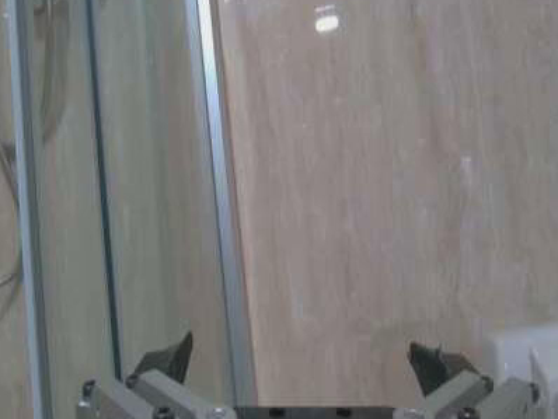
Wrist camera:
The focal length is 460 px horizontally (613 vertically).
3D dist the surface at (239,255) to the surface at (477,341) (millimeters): 405
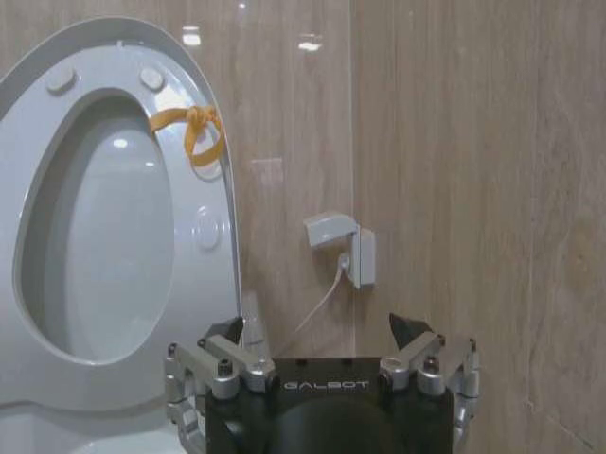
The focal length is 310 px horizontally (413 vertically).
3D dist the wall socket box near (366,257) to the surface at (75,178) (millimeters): 548
